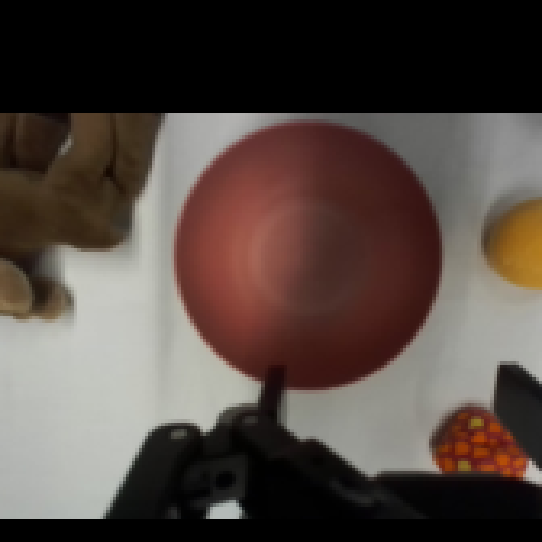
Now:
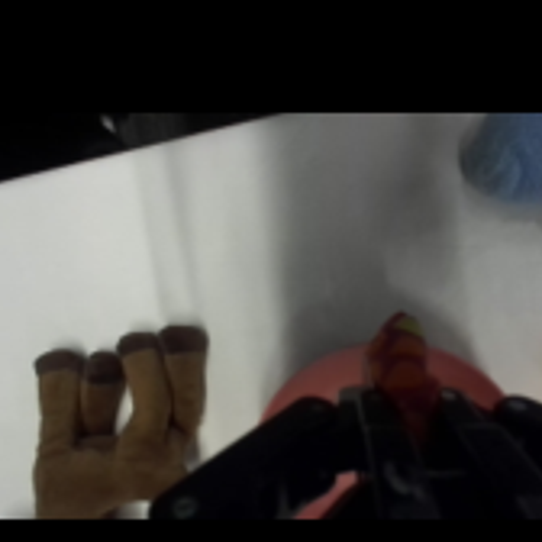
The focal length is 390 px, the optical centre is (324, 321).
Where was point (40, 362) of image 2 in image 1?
out of view
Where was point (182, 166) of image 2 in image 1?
out of view
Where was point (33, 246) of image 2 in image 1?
out of view
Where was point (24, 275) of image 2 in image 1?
out of view
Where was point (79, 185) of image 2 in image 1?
out of view
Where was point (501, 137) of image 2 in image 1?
out of view
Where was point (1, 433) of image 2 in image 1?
out of view
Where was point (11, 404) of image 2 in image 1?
out of view
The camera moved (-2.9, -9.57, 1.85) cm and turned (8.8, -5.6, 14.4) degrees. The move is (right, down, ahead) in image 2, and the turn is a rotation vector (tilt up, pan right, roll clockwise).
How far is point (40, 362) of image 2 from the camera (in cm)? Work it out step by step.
In image 1: out of view, so can't triangulate
Depth ≈ 28.8 cm
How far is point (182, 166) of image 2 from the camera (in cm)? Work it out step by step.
In image 1: out of view, so can't triangulate
Depth ≈ 29.2 cm
